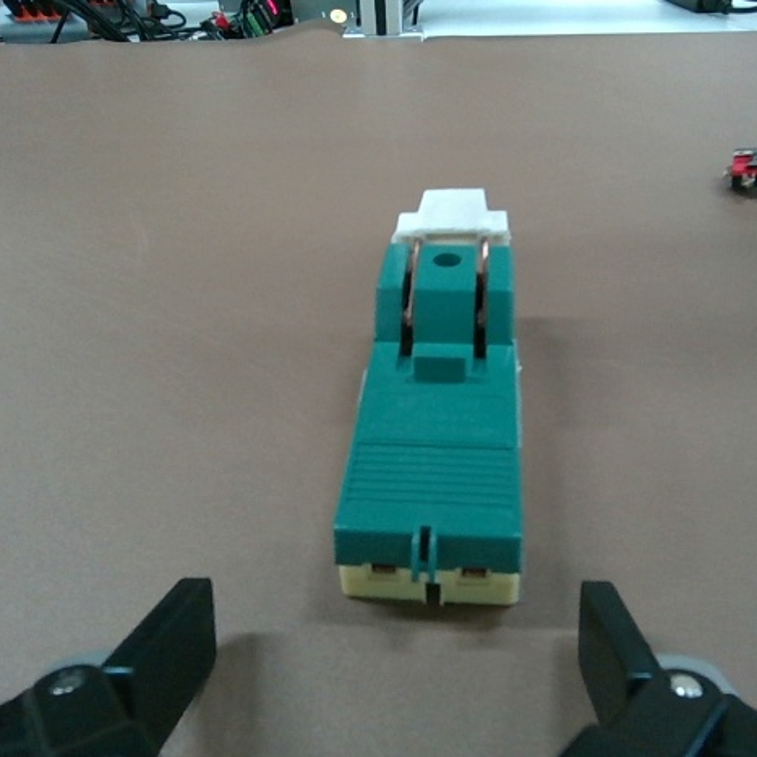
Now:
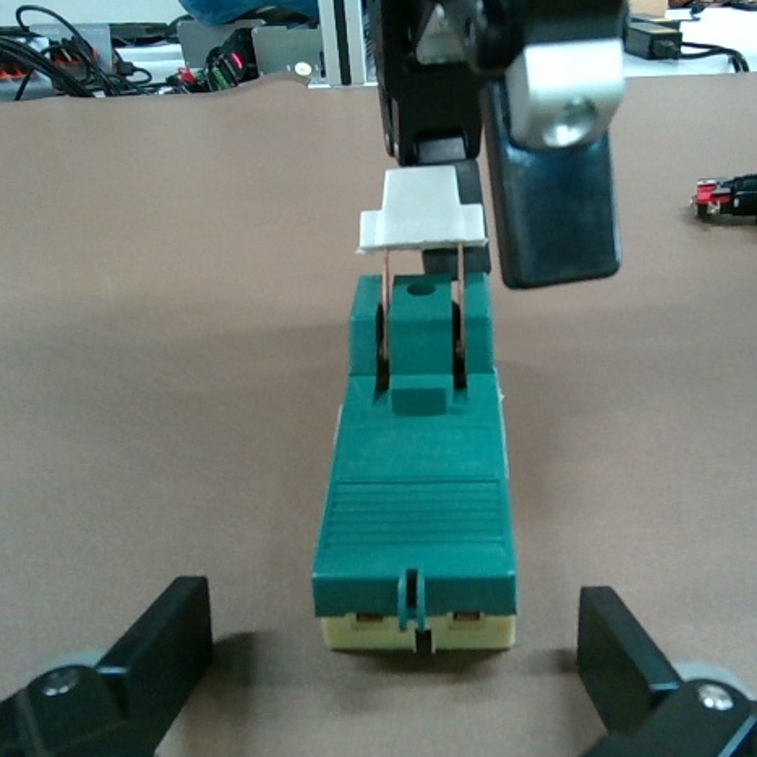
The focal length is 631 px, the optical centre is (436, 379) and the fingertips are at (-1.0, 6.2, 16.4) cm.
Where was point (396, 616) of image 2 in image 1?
[409, 568]
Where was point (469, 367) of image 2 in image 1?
[489, 338]
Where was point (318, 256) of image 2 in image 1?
[350, 215]
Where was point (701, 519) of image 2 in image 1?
[704, 495]
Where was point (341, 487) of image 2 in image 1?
[363, 447]
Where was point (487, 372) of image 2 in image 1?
[506, 343]
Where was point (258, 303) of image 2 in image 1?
[290, 262]
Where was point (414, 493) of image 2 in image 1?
[430, 456]
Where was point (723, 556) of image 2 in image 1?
[723, 531]
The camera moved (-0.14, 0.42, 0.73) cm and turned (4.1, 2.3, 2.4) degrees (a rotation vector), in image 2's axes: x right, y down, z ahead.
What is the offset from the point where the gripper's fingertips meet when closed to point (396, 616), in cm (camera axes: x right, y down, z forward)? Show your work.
Same point in image 1: (409, 568)
Lens distortion: small
Corrected for the turn = (409, 568) rotated by (-4.1, -2.3, -2.4) degrees = (392, 620)
Parallax in x = 392 - 396 = -4 px, too small to triangulate
Depth by eye ≈ 13.5 cm
Right of the camera = (x - centre x) · depth / focal length = (396 - 436) · 13.5 / 631 = -0.9 cm
Down from the camera = (y - centre y) · depth / focal length = (616 - 379) · 13.5 / 631 = 5.1 cm
From the fingertips = (right, down, depth) - fingertips = (-0.9, 5.1, 13.5) - (-1.0, 6.2, 16.4) = (0.1, -1.1, -2.9) cm
Would closing now pinch that exact spot? maybe
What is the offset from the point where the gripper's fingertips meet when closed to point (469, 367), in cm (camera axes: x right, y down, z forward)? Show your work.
Same point in image 1: (489, 338)
Lens distortion: small
Corrected for the turn = (489, 338) rotated by (-4.1, -2.3, -2.4) degrees = (463, 382)
Parallax in y = 382 - 367 = 15 px
Pixels from centre = 382 - 379 = 3 px
Depth = (focal length · move down - pixels from centre · move ahead) / parallax = (631 · 0.42 - 3 · 0.73) / 15 = (265.02 - 2.19) / 15 = 262.83 / 15 = 17.5 cm
Right of the camera = (x - centre x) · depth / focal length = (469 - 436) · 17.5 / 631 = 0.9 cm
Down from the camera = (y - centre y) · depth / focal length = (367 - 379) · 17.5 / 631 = -0.3 cm
From the fingertips = (right, down, depth) - fingertips = (0.9, -0.3, 17.5) - (-1.0, 6.2, 16.4) = (1.9, -6.5, 1.1) cm
Would closing now pinch that exact spot? no
